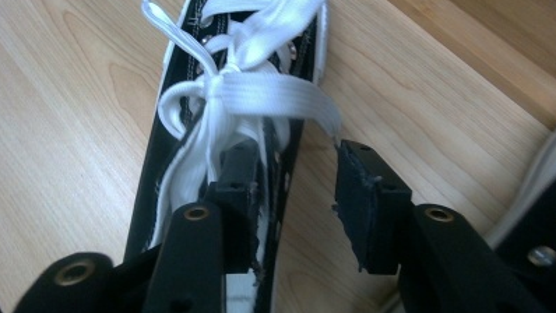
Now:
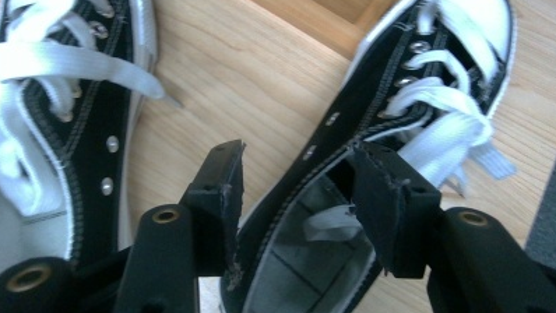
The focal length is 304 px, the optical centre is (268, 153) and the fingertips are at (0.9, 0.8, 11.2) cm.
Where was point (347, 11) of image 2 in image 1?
[551, 65]
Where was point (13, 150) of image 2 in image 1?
[203, 176]
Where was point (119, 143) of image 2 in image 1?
[289, 181]
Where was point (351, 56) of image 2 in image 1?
[552, 125]
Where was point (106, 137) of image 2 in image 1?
[284, 174]
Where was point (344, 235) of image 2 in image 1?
out of view
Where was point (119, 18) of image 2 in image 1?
[306, 38]
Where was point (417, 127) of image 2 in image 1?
out of view
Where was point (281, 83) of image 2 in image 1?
[454, 136]
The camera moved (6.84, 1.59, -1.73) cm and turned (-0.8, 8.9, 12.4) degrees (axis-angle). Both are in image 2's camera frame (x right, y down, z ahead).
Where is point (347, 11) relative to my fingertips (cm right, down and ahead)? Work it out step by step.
Same point in image 1: (551, 65)
Lens distortion: small
Without the rotation = (551, 65) rotated by (0.8, -8.9, -12.4) degrees = (453, 23)
Shift in x = 453 − 347 = 106 px
Pixels from centre = 453 − 268 = 185 px
Depth = (focal length × move right − pixels from centre × move ahead) ÷ shift = (304 × 6.84 − 185 × (-1.73)) ÷ 106 = (2079.36 − (-320.05)) ÷ 106 = 2399.41 ÷ 106 = 22.6 cm
Right of the camera = (x − centre x) × depth ÷ focal length = (347 − 268) × 22.6 ÷ 304 = 5.9 cm
Down from the camera = (y − centre y) × depth ÷ focal length = (11 − 153) × 22.6 ÷ 304 = -10.6 cm
From the fingertips = (right, down, depth) − fingertips = (5.9, -10.6, 22.6) − (0.9, 0.8, 11.2) = (5.0, -11.4, 11.4) cm
Would closing now pinch that exact spot? no
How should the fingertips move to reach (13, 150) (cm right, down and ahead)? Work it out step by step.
Same point in image 1: (203, 176)
Lens distortion: small
Without the rotation = (203, 176) rotated by (0.8, -8.9, -12.4) degrees = (158, 192)
Shift in x = 158 − 13 = 145 px
Pixels from centre = 158 − 268 = -110 px
Depth = (focal length × move right − pixels from centre × move ahead) ÷ shift = (304 × 6.84 − (-110) × (-1.73)) ÷ 145 = (2079.36 − 190.3) ÷ 145 = 1889.06 ÷ 145 = 13.0 cm
Right of the camera = (x − centre x) × depth ÷ focal length = (13 − 268) × 13.0 ÷ 304 = -10.9 cm
Down from the camera = (y − centre y) × depth ÷ focal length = (150 − 153) × 13.0 ÷ 304 = -0.1 cm
From the fingertips = (right, down, depth) − fingertips = (-10.9, -0.1, 13.0) − (0.9, 0.8, 11.2) = (-11.8, -0.9, 1.8) cm
Would closing now pinch that exact spot? no
